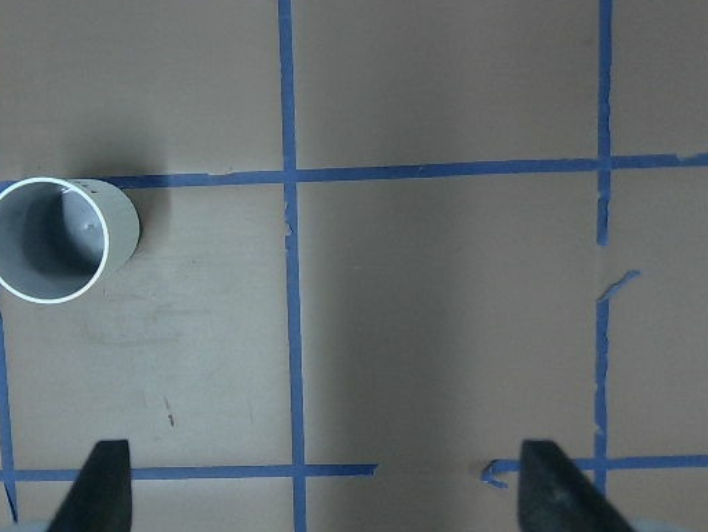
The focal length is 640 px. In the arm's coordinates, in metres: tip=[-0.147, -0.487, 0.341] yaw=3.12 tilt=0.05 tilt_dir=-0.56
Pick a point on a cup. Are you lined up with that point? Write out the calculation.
Cup: at (51, 234)
Where the gripper would land: (306, 265)
Gap right in the picture ≈ -0.203 m
Gap up in the picture ≈ 0.025 m
Picture right, in the arm's axes = (cos(yaw), sin(yaw)) = (cos(3.12), sin(3.12)) = (-1.000, 0.022)
Picture up, in the arm's axes = (-sin(yaw), cos(yaw)) = (-0.022, -1.000)
Move = gap right × picture right + gap up × picture up = -0.203 × (-1.000, 0.022) + 0.025 × (-0.022, -1.000) = (0.202, -0.029) m
New position = tip + move = (-0.147, -0.487) + (0.202, -0.029) = (0.055, -0.516) m
Length of the move = √(0.202² + (-0.029)²) = 0.204 m
Lined up (within 0.02 m)? 0.204 ≥ 0.02, so no
